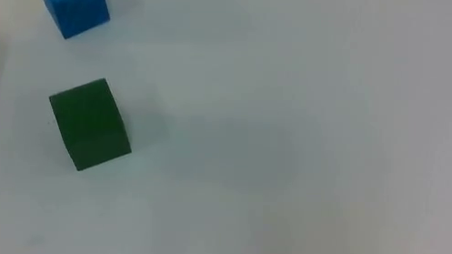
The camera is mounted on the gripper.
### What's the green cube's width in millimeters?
about 49 millimetres

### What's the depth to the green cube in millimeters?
about 433 millimetres

